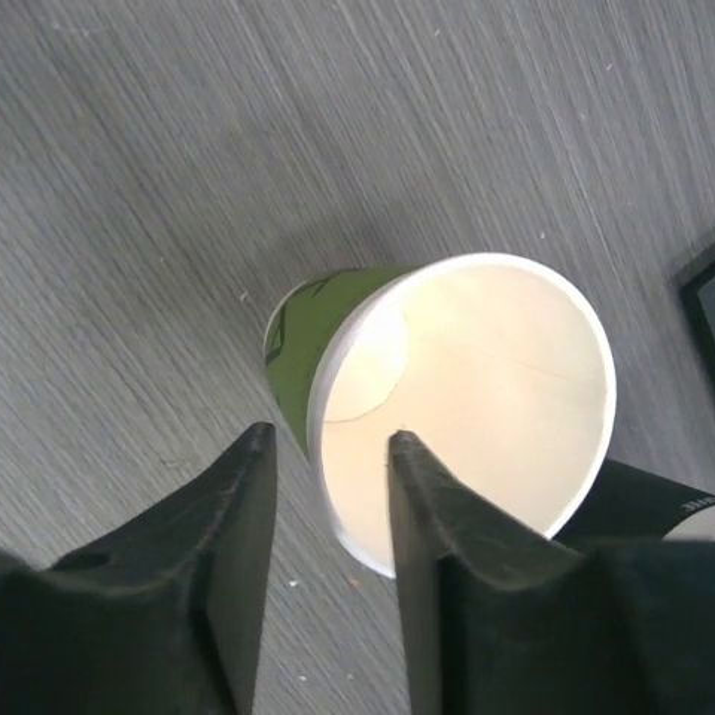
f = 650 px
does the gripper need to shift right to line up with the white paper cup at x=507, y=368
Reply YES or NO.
YES
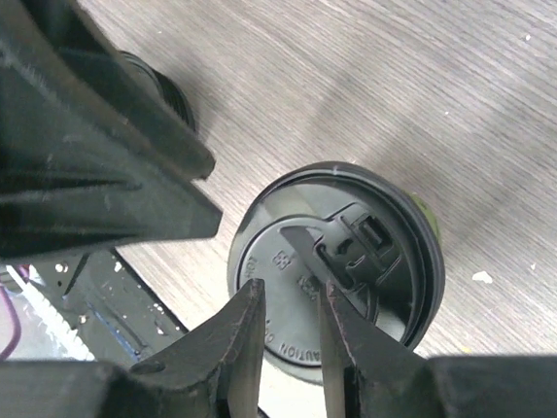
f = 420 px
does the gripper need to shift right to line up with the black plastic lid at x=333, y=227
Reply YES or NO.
YES
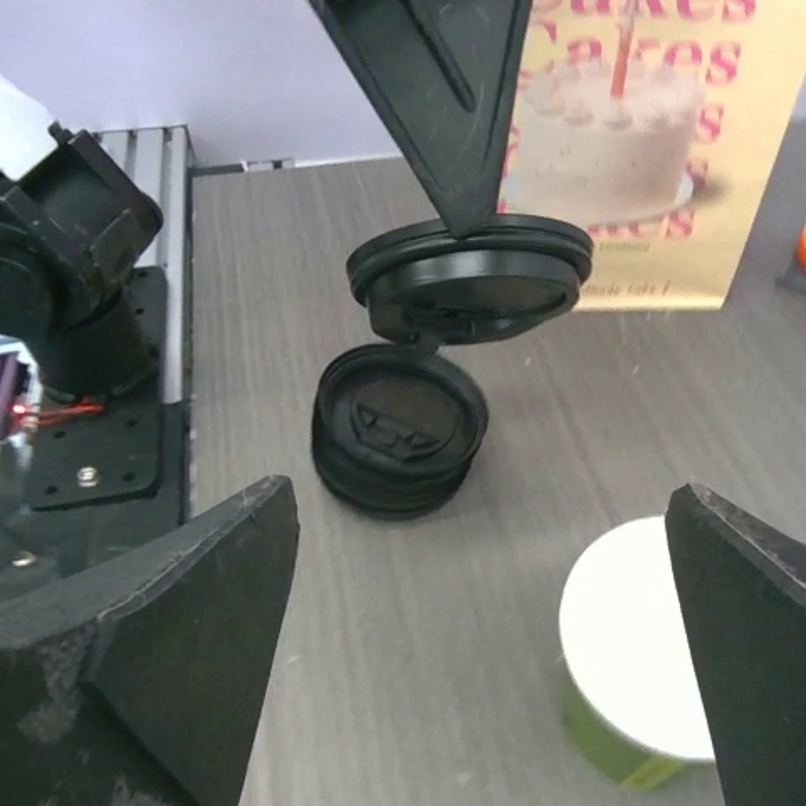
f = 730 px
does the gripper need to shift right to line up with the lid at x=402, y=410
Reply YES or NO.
NO
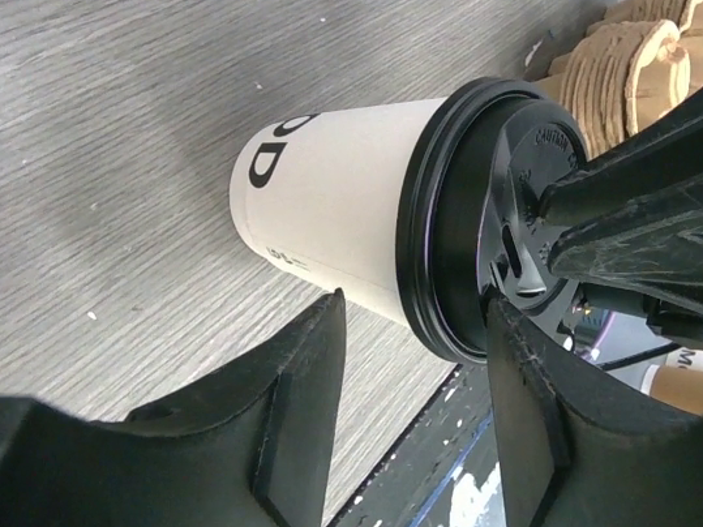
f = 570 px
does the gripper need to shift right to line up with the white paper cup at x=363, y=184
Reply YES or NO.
NO
